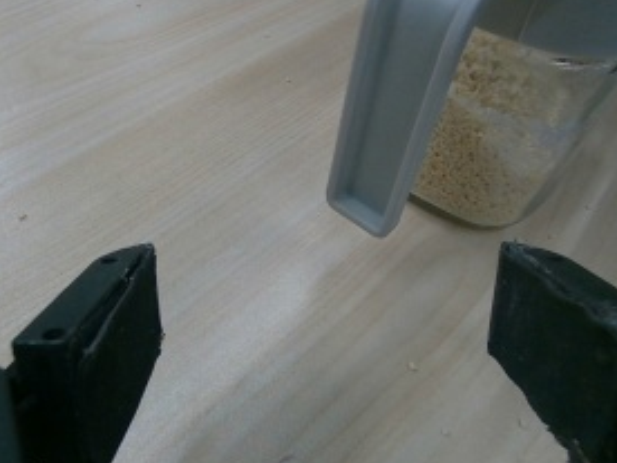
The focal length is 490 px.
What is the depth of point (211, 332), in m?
0.144
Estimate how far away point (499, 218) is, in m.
0.164
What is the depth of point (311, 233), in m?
0.168
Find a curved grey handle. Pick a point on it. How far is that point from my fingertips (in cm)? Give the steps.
Where the fingertips would meet: at (330, 269), depth ≈ 11.4 cm
Curved grey handle: at (425, 1), depth ≈ 9.9 cm
Ahead = object depth - fingertip depth = 9.9 - 11.4 = -1.5 cm
Right of the fingertips ≈ 1.8 cm
Down from the fingertips ≈ -5.6 cm
Straight-line distance = √(ahead² + right² + down²) = √((-1.5)² + 1.8² + (-5.6)²) = 6.1 cm
